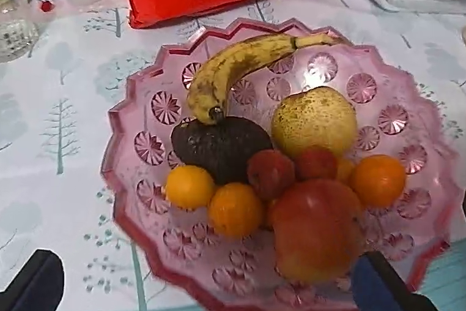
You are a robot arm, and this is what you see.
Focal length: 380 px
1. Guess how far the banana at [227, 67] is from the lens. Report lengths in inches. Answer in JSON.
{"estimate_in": 11.7}
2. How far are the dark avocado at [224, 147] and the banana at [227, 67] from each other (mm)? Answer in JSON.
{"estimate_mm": 68}
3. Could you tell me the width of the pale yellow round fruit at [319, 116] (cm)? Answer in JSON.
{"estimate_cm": 4.5}
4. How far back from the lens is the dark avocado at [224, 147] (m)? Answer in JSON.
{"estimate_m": 0.275}
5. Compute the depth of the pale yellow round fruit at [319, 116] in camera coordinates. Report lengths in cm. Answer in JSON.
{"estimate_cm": 27.5}
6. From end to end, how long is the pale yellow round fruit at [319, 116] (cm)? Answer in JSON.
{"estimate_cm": 6.9}
